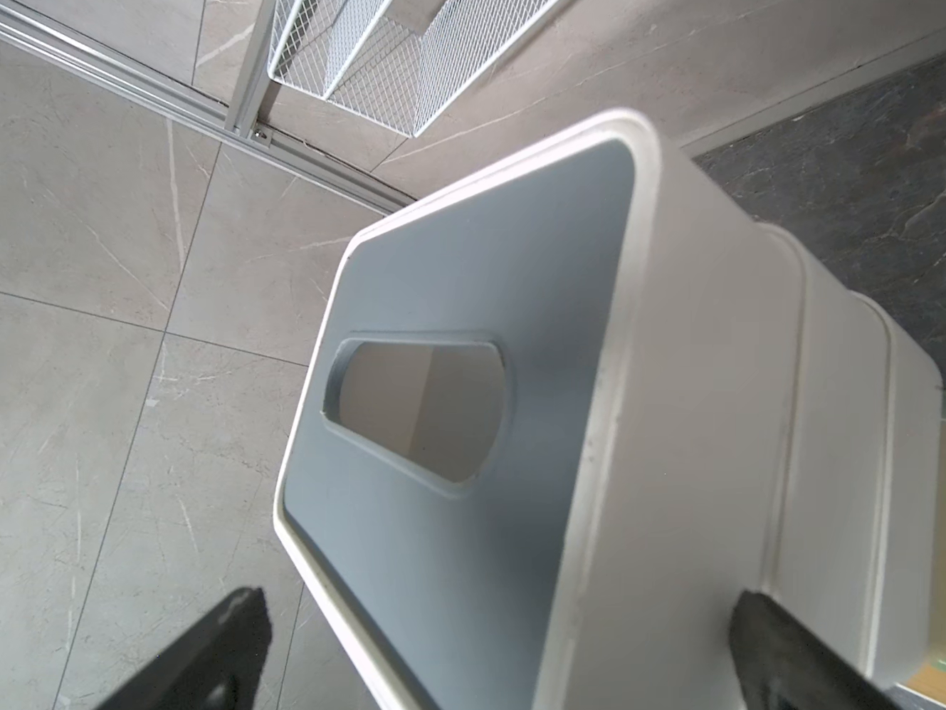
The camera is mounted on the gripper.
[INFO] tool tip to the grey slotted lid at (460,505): 3 centimeters.
